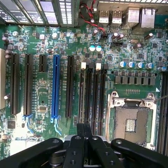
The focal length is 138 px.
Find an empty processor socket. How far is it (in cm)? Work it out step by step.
Location: (131, 122)
Edge pixels: (115, 123), (146, 125)
Span in the image = sqrt((146 - 115)^2 + (125 - 123)^2) = 31 px
Physical span: about 4.8 cm
Distance from the camera = focal length * physical span / span in the image = 138 * 4.8 / 31 = 21.4 cm
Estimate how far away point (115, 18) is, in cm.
18.7
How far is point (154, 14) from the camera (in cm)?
17.4
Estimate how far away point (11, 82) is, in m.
0.199
